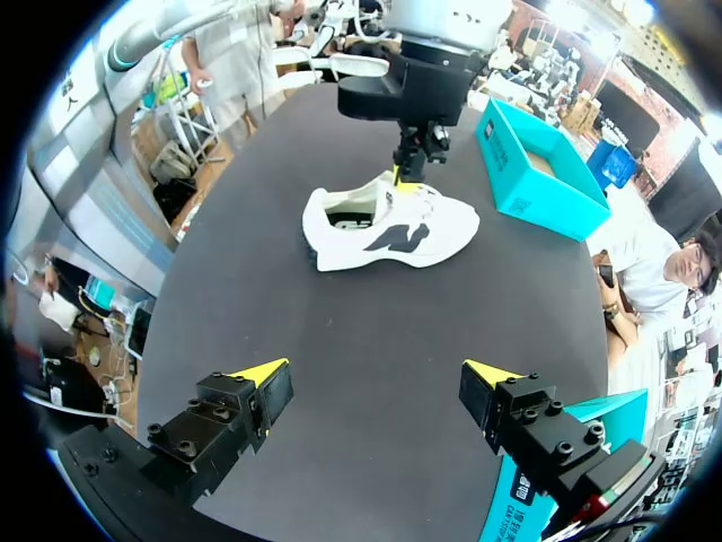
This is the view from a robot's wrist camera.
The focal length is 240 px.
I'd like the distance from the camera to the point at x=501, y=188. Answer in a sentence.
I'd say 44.3 centimeters.
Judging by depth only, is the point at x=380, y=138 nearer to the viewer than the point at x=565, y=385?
no
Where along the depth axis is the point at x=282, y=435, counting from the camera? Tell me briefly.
25.6 centimeters.
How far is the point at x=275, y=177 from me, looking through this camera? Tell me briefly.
Roughly 44.1 centimeters from the viewpoint.
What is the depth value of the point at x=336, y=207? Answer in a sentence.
The camera is 33.5 centimeters from the point at x=336, y=207.
